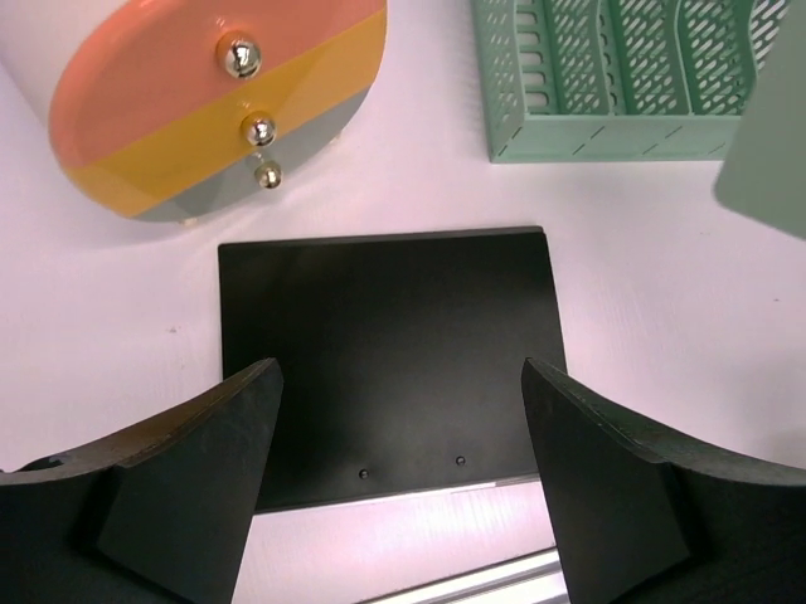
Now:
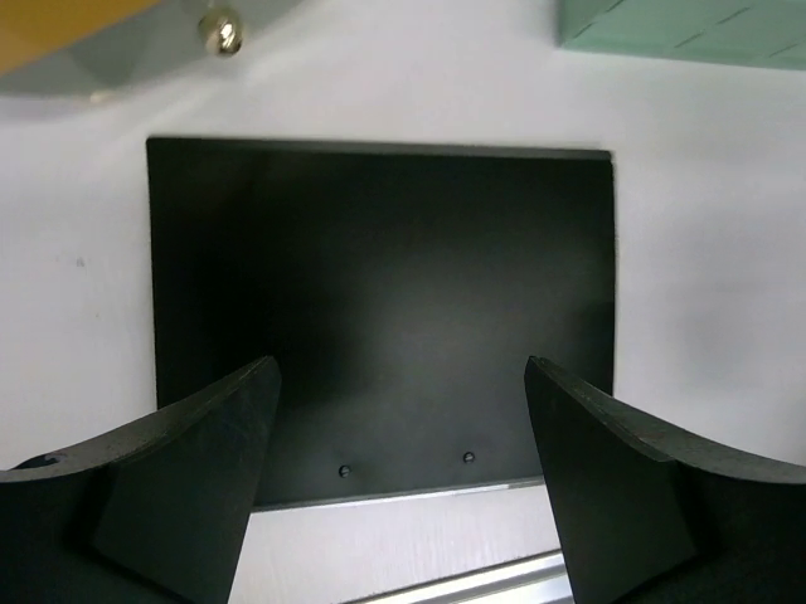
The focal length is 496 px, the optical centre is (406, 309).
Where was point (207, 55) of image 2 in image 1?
[259, 190]
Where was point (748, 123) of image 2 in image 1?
[643, 199]
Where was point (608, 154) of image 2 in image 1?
[540, 228]
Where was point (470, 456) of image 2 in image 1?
[461, 459]
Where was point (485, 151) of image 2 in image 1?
[448, 234]
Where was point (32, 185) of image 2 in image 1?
[145, 281]
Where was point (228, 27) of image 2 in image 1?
[272, 172]
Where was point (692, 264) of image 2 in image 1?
[620, 302]
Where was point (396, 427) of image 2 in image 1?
[401, 439]
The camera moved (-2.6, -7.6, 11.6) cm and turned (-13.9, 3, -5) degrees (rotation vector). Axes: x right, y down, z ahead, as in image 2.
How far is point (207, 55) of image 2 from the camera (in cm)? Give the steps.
Match in image 1: (259, 190)
Lens distortion: small
Without the rotation = (259, 190) rotated by (13.9, -3, 5) degrees = (232, 33)
Disparity in x = 232 − 207 = 25 px
Pixels from centre = 232 − 406 = -174 px
Depth = (focal length × move right − pixels from centre × move ahead) ÷ disparity = (496 × (-2.6) − (-174) × 11.6) ÷ 25 = (-1289.6 − (-2018.4)) ÷ 25 = 728.8 ÷ 25 = 29.2 cm
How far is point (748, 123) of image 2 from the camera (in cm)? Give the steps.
Match in image 1: (643, 199)
Lens distortion: small
Without the rotation = (643, 199) rotated by (13.9, -3, 5) degrees = (644, 90)
Disparity in x = 644 − 748 = -104 px
Pixels from centre = 644 − 406 = 238 px
Depth = (focal length × move right − pixels from centre × move ahead) ÷ disparity = (496 × (-2.6) − 238 × 11.6) ÷ (-104) = (-1289.6 − 2760.8) ÷ (-104) = -4050.4 ÷ (-104) = 38.9 cm
